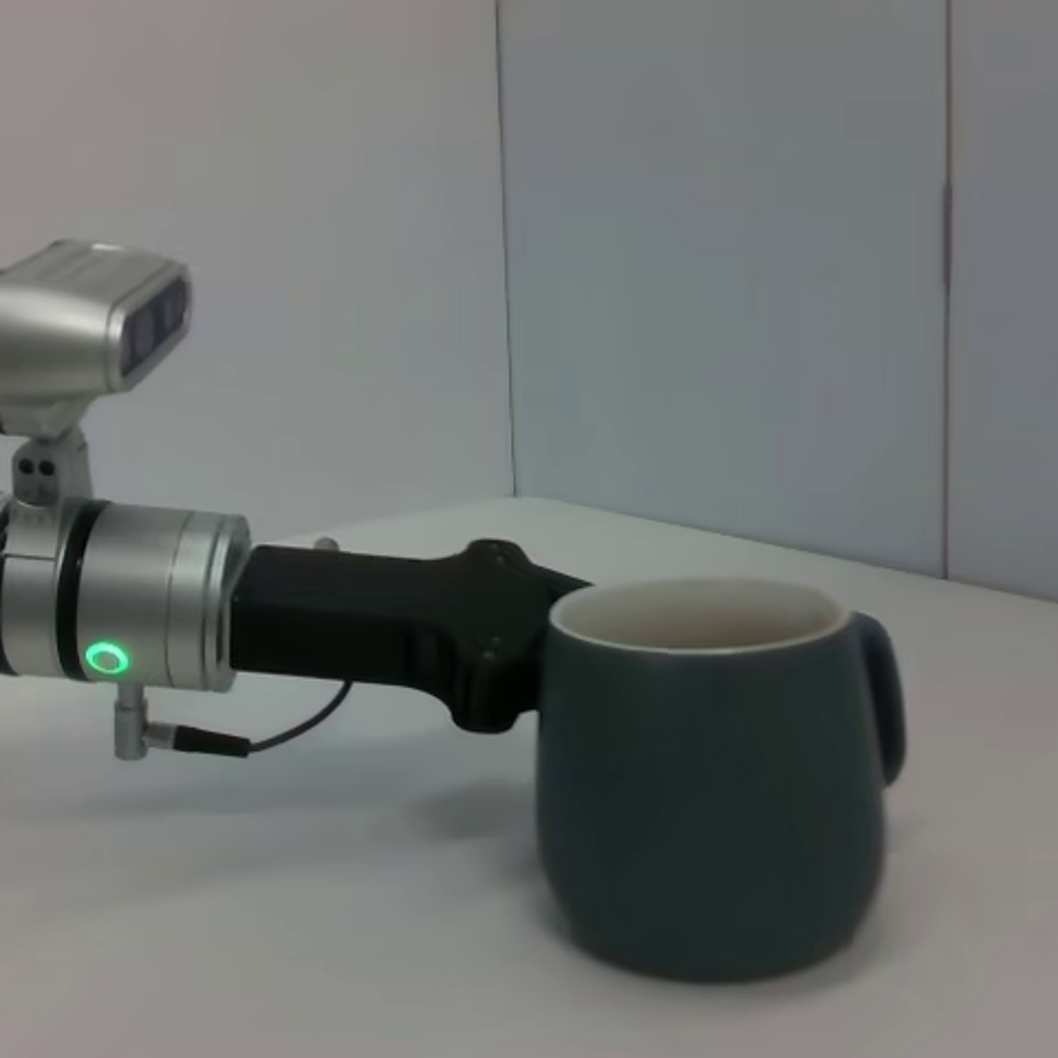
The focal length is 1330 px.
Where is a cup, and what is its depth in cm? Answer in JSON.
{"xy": [721, 721], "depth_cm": 33.5}
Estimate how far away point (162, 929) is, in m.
0.390
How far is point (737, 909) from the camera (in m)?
0.339
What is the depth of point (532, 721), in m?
0.543
